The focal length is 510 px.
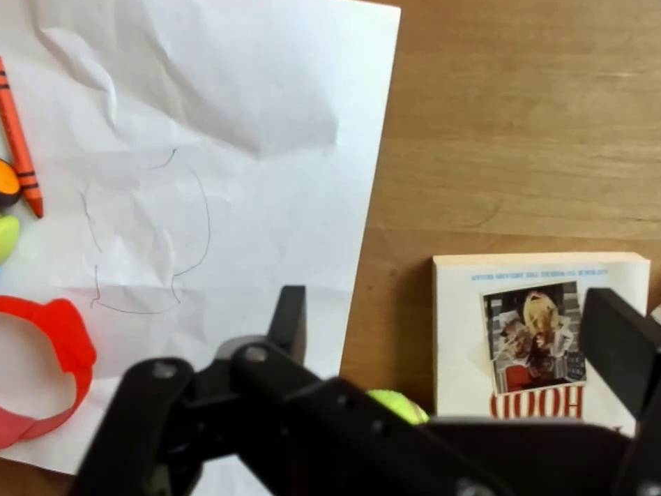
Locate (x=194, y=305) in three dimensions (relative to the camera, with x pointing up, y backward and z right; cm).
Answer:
(-3.2, -28.9, -7.6)

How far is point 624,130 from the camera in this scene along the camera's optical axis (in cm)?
24.6

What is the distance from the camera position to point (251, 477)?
306mm

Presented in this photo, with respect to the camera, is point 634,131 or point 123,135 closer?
point 634,131

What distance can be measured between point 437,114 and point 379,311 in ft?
0.362

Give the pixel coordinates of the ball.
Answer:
(397,404)

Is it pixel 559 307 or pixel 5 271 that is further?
pixel 5 271

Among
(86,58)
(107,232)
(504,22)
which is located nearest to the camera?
(504,22)

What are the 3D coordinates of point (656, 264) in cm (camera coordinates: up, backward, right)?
(-0.9, -26.1, 16.9)

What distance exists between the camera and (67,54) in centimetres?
26.4

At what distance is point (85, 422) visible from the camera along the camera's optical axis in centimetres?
30.5

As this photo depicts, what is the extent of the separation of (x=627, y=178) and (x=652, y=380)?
163 mm

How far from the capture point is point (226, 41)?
247 mm

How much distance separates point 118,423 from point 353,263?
193 millimetres

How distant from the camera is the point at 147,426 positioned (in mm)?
92

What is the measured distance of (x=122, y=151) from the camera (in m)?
0.276

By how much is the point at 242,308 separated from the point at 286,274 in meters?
0.032

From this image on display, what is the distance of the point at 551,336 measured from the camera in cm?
26.1
